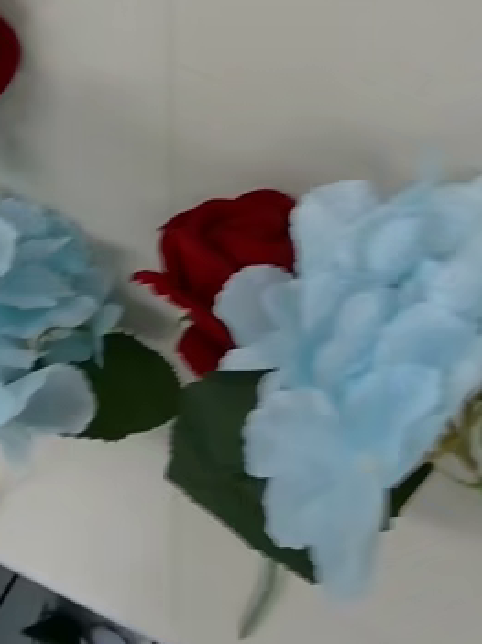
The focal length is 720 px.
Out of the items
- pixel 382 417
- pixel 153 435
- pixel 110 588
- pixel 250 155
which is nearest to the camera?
pixel 382 417

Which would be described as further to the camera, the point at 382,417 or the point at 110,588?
the point at 110,588

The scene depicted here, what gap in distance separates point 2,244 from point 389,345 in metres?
0.199

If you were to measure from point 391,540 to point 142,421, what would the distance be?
0.143m

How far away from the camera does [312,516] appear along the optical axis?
20.0 cm

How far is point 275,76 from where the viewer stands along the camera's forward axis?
29.1 centimetres

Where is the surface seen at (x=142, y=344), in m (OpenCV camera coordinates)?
(-0.053, 0.012, 0.396)

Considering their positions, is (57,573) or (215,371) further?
(57,573)

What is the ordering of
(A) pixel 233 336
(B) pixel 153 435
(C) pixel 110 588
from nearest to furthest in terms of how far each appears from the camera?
(A) pixel 233 336 → (B) pixel 153 435 → (C) pixel 110 588

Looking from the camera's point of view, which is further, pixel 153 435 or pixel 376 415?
pixel 153 435

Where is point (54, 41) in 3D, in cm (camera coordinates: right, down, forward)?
(-8.7, -13.1, 33.9)

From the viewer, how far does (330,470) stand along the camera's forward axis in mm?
197

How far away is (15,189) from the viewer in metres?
0.394

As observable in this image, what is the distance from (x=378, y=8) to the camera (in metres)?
0.259

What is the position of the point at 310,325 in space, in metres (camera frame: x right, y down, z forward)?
(0.021, 0.001, 0.218)

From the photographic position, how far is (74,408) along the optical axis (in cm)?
32.6

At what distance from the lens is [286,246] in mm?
266

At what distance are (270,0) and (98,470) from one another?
308 millimetres

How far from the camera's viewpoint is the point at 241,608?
18.13 inches

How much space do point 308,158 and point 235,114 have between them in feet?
0.124

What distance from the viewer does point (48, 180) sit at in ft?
1.242

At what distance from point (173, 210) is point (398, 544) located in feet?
0.670

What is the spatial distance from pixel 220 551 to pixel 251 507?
197 mm
